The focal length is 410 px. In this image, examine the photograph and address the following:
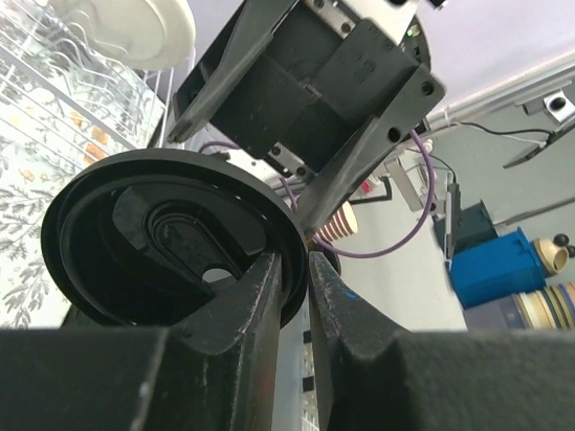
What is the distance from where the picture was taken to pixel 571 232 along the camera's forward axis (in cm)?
242.9

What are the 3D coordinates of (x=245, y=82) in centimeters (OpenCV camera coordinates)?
(-2.3, -7.4, 22.8)

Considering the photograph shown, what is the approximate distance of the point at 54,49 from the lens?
1.889 feet

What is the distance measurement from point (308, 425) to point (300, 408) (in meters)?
0.039

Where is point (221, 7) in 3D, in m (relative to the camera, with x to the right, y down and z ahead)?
(-0.112, -0.354, 0.692)

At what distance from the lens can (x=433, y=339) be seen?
0.032 m

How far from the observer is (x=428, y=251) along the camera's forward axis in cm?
254.5

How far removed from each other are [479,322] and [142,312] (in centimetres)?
254.6

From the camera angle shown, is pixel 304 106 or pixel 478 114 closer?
pixel 304 106

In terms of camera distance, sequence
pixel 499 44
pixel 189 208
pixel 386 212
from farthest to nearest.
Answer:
pixel 386 212 → pixel 499 44 → pixel 189 208

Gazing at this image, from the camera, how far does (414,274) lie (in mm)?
2527

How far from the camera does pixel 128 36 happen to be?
56.6cm

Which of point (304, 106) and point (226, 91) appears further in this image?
point (304, 106)

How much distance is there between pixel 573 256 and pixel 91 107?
2643mm

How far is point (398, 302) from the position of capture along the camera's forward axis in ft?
8.227

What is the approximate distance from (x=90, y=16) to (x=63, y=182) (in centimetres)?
22.7

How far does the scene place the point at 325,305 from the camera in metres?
0.090
